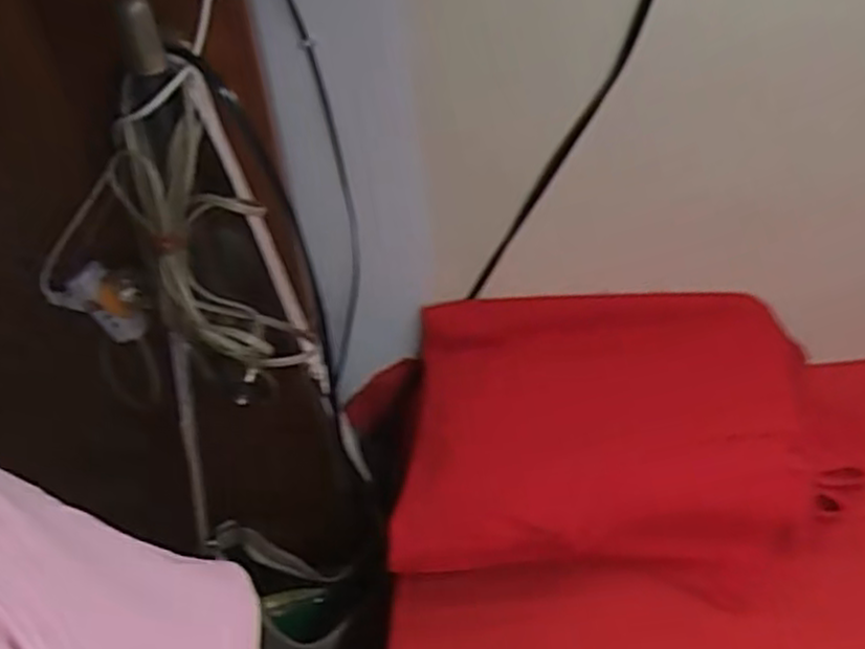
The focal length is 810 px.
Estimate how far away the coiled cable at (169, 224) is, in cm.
60.5
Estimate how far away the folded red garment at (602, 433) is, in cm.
74.2
